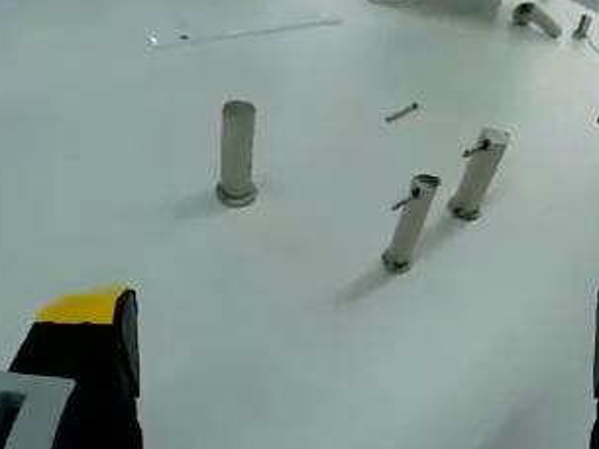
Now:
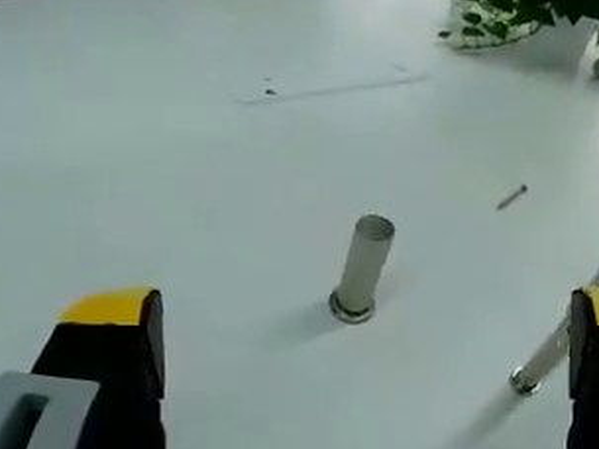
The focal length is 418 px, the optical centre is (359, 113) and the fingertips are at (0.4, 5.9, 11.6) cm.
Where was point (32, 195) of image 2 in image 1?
out of view
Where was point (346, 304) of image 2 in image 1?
[229, 191]
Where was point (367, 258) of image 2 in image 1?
[238, 139]
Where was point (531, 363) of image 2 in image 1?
[395, 239]
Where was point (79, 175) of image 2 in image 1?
[20, 112]
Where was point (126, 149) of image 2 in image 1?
[60, 90]
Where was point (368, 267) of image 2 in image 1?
[239, 152]
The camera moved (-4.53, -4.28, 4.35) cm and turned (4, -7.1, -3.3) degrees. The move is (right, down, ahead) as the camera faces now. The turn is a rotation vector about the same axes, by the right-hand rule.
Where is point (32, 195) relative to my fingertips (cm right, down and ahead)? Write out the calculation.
In image 1: out of view, so can't triangulate
Estimated depth ≈ 22.5 cm
Right of the camera ≈ -23.4 cm
Down from the camera ≈ 5.8 cm
Offset = (right, down, depth) − fingertips = (-23.4, 5.8, 22.5) − (0.4, 5.9, 11.6) = (-23.8, -0.1, 10.9) cm
Between the fingers? no
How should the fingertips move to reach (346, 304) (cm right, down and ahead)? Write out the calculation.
In image 1: (229, 191)
Lens distortion: too large to triangulate
Estimated depth ≈ 21.2 cm
Right of the camera ≈ -0.7 cm
Down from the camera ≈ 10.5 cm
Offset = (right, down, depth) − fingertips = (-0.7, 10.5, 21.2) − (0.4, 5.9, 11.6) = (-1.1, 4.6, 9.6) cm
Between the fingers? no
